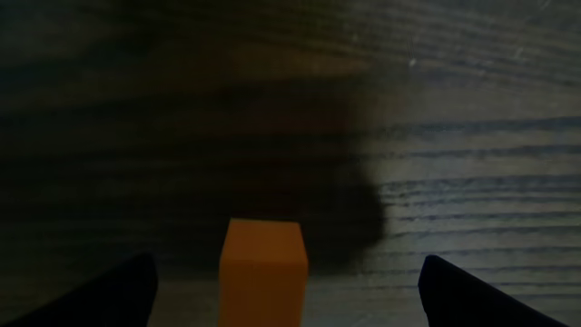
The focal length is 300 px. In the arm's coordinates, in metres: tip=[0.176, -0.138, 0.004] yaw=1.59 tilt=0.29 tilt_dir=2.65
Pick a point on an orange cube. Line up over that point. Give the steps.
Orange cube: pixel (263, 271)
Spot straight below the gripper: (284, 273)
Gap right in the picture ≈ -0.007 m
Gap up in the picture ≈ 0.007 m
Picture right, in the arm's axes = (cos(yaw), sin(yaw)) = (cos(1.59), sin(1.59)) = (-0.019, 1.000)
Picture up, in the arm's axes = (-sin(yaw), cos(yaw)) = (-1.000, -0.019)
Move = gap right · picture right + gap up · picture up = -0.007 · (-0.019, 1.000) + 0.007 · (-1.000, -0.019) = (-0.007, -0.007) m
Goal = tip + move = (0.176, -0.138) + (-0.007, -0.007) = (0.169, -0.145) m
Length of the move = √((-0.007)² + (-0.007)²) = 0.010 m
Already lined up (within 0.02 m)? 0.010 < 0.02, so yes
